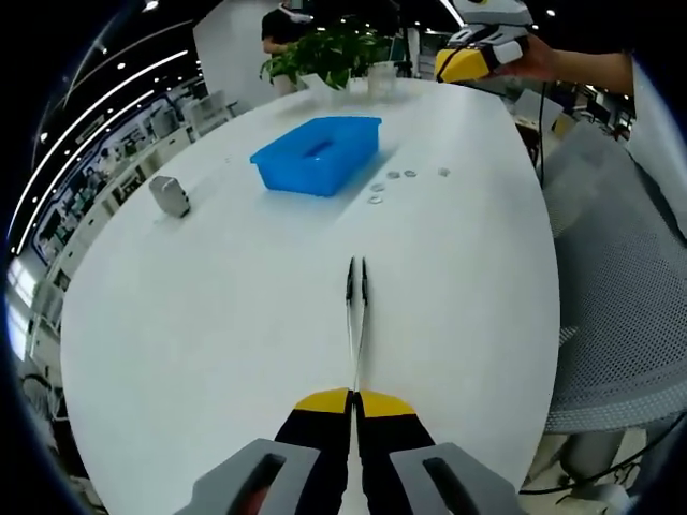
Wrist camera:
farther of the spot at pixel x=419, y=346 and the spot at pixel x=450, y=142 = spot at pixel x=450, y=142
farther-by the spot at pixel x=334, y=85 vs the spot at pixel x=308, y=149 (millimeters) = 181
straight-line distance the spot at pixel x=471, y=163 to the spot at pixel x=527, y=374 (millimeters) = 304
the spot at pixel x=275, y=319 range from camera (millimeters) = 169
depth of the spot at pixel x=527, y=374 (millimeters) = 123
3D dist the spot at pixel x=334, y=85 to the spot at pixel x=275, y=319 (millimeters) = 710
the spot at pixel x=308, y=149–the spot at pixel x=419, y=346 distance (millimeters) = 335
